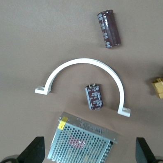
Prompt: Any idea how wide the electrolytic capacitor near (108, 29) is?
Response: approx. 0.029 m

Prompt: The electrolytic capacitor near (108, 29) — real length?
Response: approx. 0.062 m

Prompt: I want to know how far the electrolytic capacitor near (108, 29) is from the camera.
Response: approx. 0.281 m

